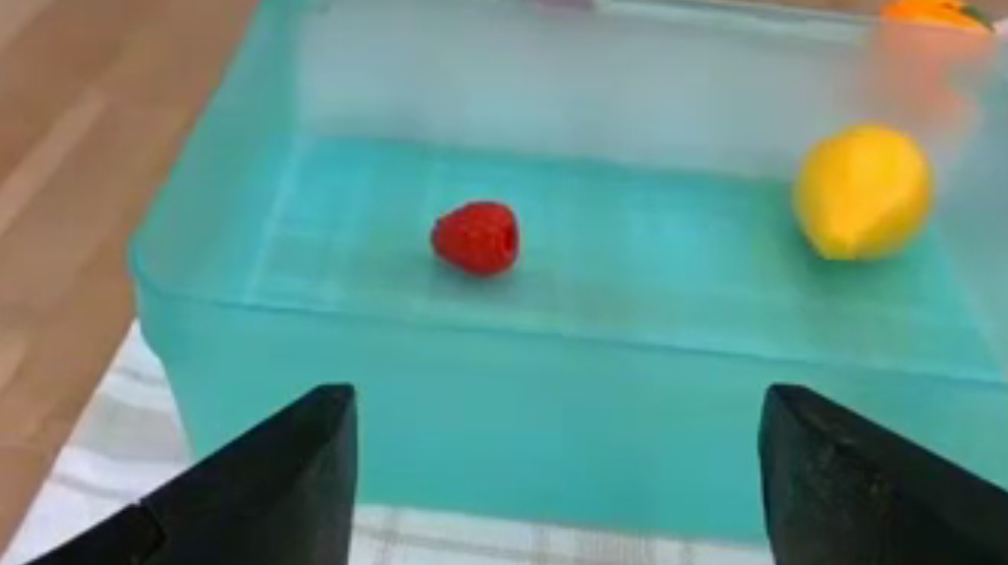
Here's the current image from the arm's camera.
To blur out the yellow lemon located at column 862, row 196 for privacy, which half of the image can stay sharp, right or left? Answer: left
Counting items across the picture from one side, which side, left or right, should you count from for the red strawberry located at column 474, row 233 to be counted after the yellow lemon? Answer: right
